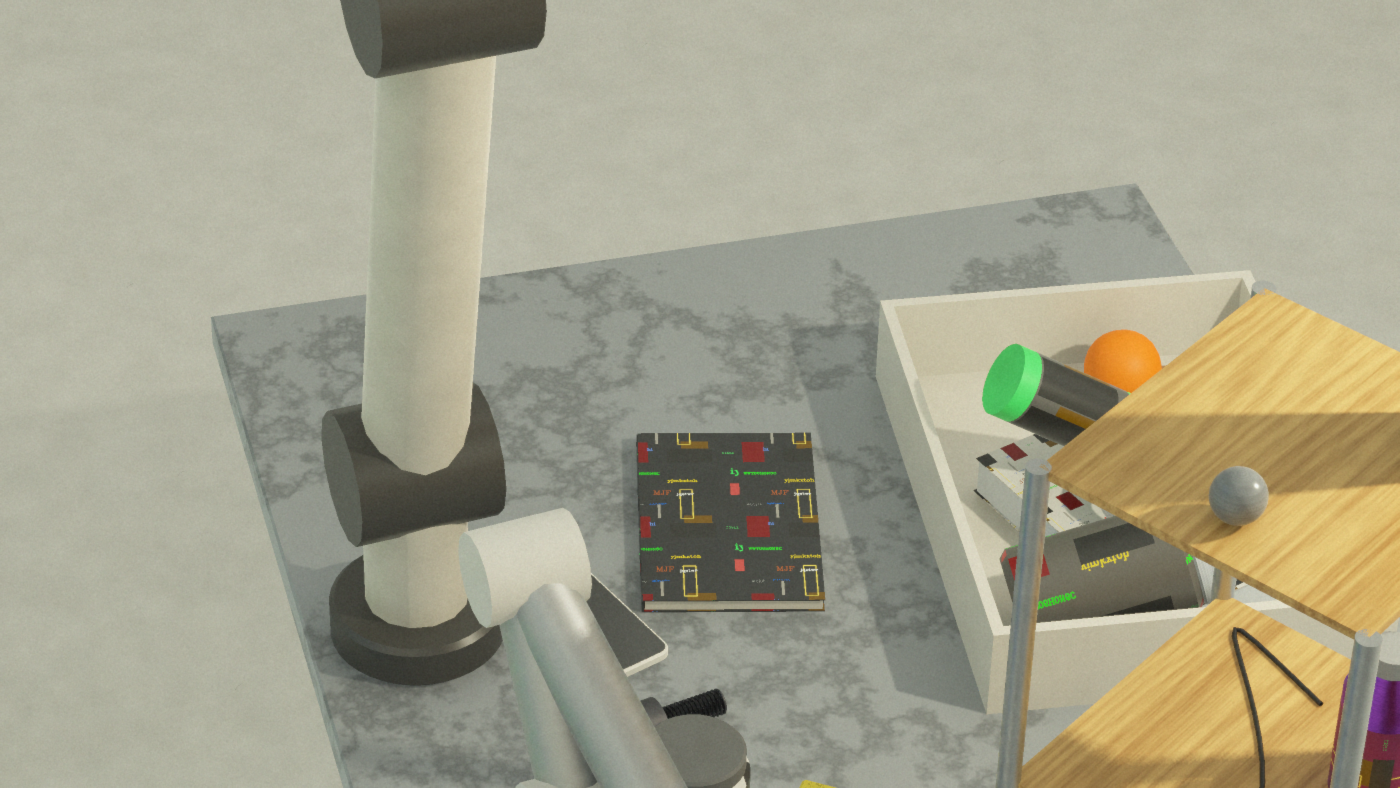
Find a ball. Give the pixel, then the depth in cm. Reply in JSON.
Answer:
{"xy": [1238, 495], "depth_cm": 218.2}

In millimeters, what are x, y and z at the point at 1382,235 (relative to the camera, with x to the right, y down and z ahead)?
(808, -188, 4640)

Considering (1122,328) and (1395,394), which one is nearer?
(1395,394)

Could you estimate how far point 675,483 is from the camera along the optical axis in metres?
2.99

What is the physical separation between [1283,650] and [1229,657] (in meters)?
0.04

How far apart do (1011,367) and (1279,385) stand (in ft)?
1.97

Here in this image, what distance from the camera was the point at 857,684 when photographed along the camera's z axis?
2830 millimetres

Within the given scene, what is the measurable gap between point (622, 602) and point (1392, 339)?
181.7cm

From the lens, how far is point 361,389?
121.70 inches

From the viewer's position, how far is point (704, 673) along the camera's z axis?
2.84 m

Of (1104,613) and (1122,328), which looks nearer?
(1104,613)

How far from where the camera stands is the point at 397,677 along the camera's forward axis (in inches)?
110.65

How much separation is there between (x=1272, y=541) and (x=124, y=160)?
8.966 ft

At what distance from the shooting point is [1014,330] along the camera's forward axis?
10.176 feet

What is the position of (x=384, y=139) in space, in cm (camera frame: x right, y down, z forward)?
(-20.1, -16.2, 250.0)

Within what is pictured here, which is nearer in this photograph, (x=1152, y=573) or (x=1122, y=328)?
(x=1152, y=573)

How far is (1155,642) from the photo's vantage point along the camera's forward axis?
2792 millimetres

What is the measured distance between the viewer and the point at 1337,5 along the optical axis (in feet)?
16.54
